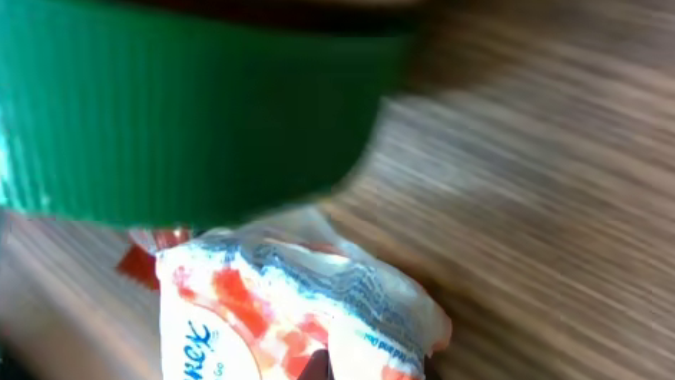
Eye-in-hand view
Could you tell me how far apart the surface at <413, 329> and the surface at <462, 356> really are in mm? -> 24 millimetres
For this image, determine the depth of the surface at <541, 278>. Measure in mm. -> 82 millimetres
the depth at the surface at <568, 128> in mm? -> 72 millimetres
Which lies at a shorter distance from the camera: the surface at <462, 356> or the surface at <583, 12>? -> the surface at <583, 12>
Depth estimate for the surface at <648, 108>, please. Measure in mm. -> 65 millimetres
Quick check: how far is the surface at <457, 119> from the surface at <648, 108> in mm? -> 30 millimetres
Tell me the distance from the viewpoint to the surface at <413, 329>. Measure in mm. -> 81 millimetres
